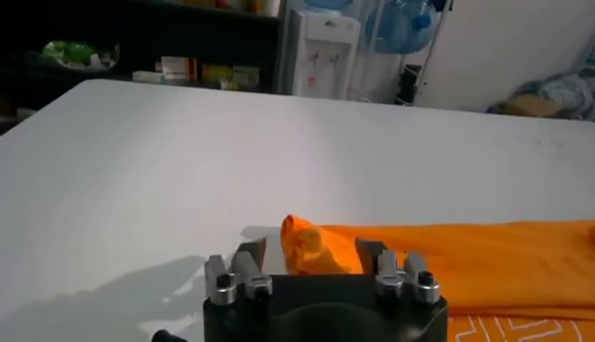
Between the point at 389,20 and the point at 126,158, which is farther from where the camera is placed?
the point at 389,20

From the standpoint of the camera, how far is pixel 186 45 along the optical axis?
1.665 m

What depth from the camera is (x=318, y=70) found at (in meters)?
1.542

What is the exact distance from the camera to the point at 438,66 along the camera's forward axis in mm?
2028

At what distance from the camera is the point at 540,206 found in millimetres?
398

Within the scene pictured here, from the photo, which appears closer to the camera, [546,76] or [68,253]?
[68,253]

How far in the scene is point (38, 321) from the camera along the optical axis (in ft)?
0.637

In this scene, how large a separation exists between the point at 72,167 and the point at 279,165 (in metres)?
0.231

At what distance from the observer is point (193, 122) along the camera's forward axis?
467 millimetres

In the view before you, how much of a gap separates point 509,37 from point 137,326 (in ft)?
8.296

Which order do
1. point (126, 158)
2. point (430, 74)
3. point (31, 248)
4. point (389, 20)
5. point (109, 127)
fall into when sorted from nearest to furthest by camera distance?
1. point (31, 248)
2. point (126, 158)
3. point (109, 127)
4. point (389, 20)
5. point (430, 74)

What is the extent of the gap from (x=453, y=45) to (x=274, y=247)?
2161mm

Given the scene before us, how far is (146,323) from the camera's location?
0.202m

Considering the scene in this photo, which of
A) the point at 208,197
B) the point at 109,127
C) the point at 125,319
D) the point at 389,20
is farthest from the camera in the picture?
the point at 389,20

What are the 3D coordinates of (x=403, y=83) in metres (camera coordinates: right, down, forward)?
(0.656, -0.578, 1.944)

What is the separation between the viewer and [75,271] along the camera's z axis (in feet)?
0.744

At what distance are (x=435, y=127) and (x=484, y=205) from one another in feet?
0.816

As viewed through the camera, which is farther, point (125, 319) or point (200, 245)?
point (200, 245)

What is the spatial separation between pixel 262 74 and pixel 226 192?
5.228ft

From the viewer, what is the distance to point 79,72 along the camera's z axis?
4.721 feet

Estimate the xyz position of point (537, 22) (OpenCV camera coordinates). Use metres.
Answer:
(1.541, -0.979, 1.962)

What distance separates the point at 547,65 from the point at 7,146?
2.853 meters

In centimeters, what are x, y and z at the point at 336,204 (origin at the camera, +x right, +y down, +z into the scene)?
(4.0, 3.5, 34.2)
